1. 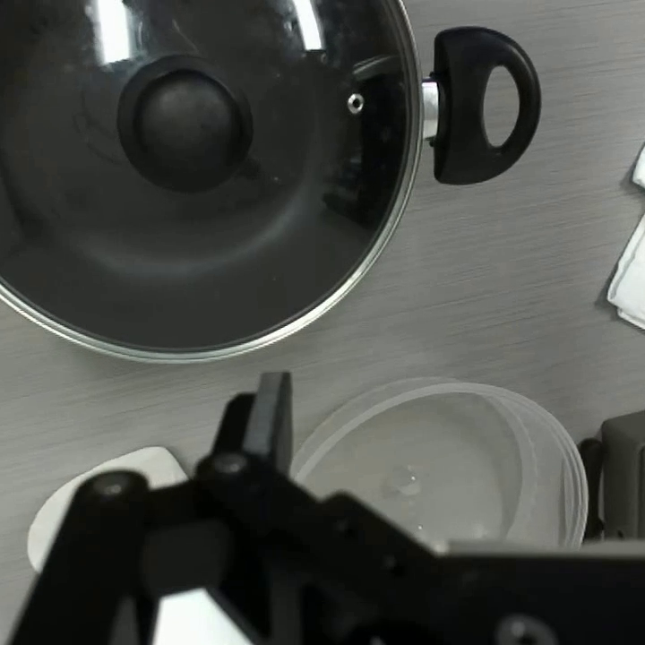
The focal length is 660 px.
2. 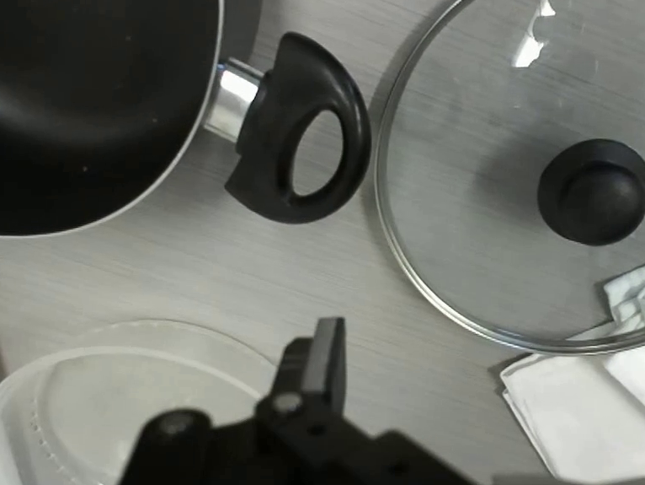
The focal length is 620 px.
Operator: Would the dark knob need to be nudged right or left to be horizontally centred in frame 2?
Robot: left
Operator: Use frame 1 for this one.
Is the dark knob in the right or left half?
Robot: left
